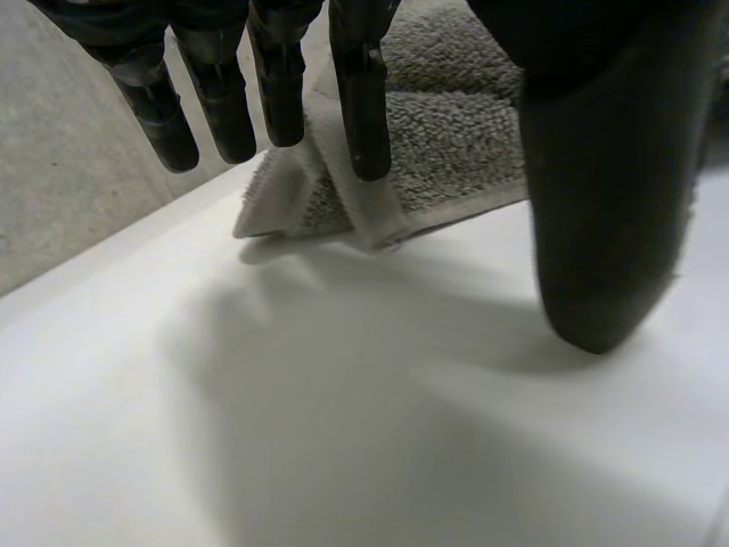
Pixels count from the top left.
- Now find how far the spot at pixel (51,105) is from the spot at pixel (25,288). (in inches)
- 7.2 inches.
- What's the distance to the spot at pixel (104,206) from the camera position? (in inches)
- 18.9 inches.
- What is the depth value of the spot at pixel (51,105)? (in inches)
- 17.3 inches.
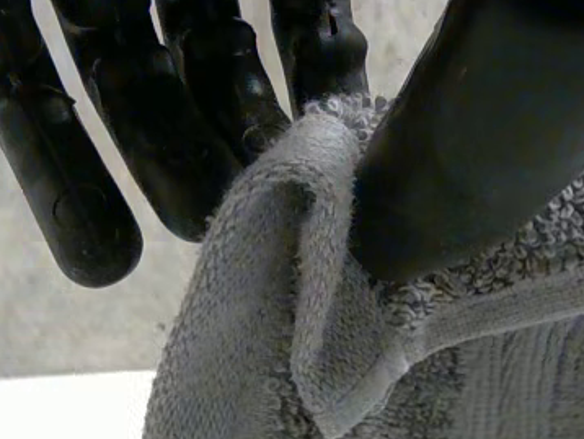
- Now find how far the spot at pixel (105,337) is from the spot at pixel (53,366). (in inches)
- 2.4 inches.
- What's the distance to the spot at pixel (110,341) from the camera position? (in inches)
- 27.0 inches.
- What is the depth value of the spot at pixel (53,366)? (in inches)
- 25.9 inches.
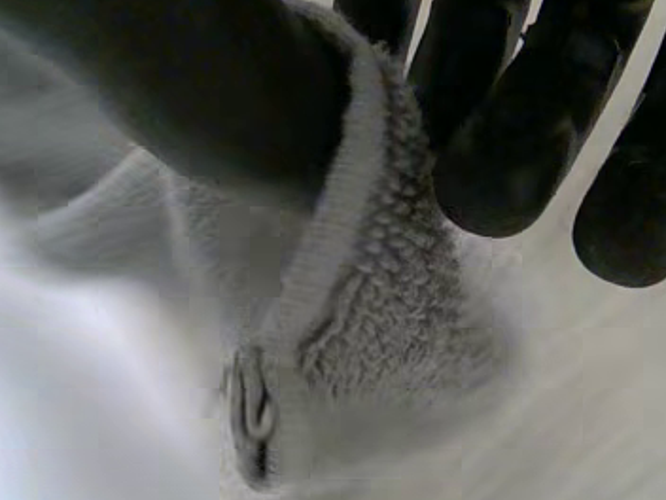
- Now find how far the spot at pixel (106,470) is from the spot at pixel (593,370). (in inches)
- 15.3 inches.
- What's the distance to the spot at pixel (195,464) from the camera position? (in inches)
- 26.4 inches.
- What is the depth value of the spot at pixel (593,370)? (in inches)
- 21.7 inches.
